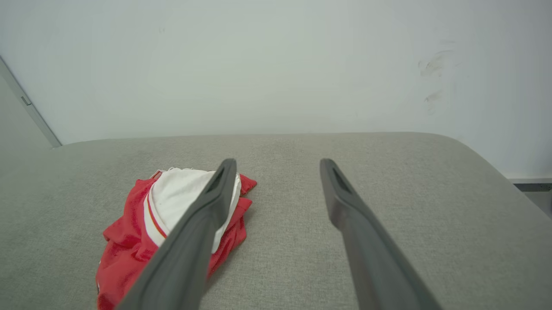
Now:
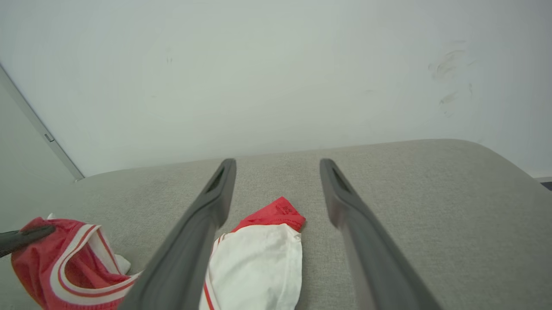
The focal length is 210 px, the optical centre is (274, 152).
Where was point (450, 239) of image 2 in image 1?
[422, 218]
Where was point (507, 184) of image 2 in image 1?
[477, 176]
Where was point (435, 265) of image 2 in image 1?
[406, 240]
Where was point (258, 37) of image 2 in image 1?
[257, 14]
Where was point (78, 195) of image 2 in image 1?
[57, 161]
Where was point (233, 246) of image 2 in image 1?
hidden
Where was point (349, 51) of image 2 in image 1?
[345, 39]
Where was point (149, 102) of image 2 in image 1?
[137, 71]
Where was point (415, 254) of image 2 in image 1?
[389, 229]
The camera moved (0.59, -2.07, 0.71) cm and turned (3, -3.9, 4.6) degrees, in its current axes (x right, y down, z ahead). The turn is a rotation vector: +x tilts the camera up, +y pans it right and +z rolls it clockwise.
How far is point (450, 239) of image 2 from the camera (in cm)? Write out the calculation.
In image 1: (422, 218)
Lens distortion: too large to triangulate
Depth: about 24.4 cm
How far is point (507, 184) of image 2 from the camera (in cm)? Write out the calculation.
In image 1: (477, 176)
Lens distortion: too large to triangulate
Depth: about 30.0 cm
